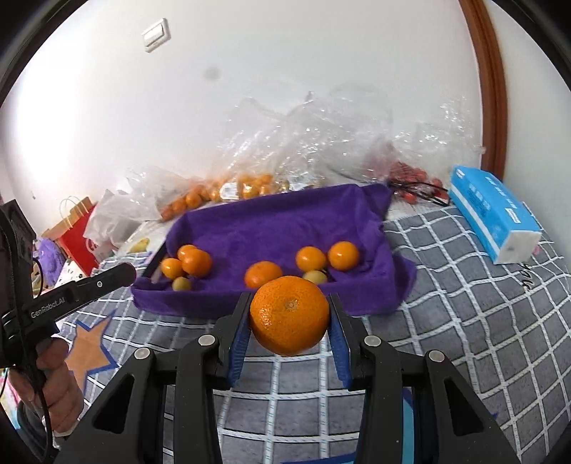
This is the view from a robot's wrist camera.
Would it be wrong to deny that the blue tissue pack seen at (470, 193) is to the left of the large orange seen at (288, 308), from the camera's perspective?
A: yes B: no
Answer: B
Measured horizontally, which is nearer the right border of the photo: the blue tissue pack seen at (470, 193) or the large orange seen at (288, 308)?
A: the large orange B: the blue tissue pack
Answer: B
